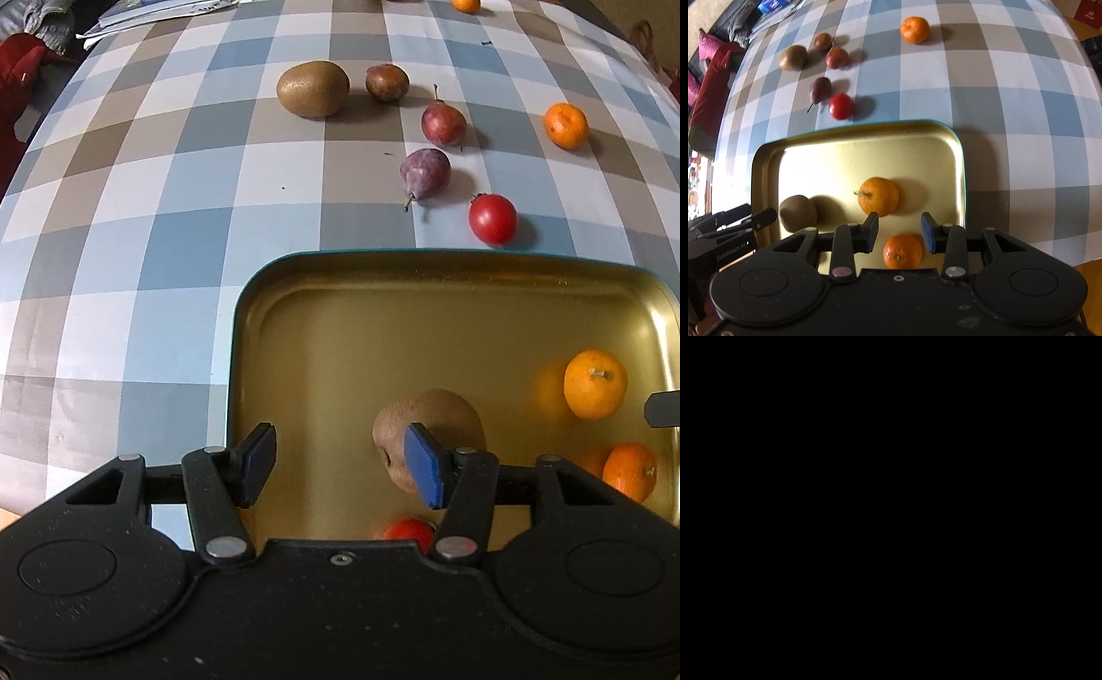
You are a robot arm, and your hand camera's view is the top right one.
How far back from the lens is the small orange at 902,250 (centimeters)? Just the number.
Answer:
17.9
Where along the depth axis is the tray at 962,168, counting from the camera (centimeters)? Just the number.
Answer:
18.3
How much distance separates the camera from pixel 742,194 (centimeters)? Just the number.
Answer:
29.9
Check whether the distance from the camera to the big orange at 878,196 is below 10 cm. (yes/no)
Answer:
no
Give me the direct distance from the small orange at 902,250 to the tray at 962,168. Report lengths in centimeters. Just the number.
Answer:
10.0
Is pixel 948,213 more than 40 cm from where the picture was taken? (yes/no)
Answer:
no
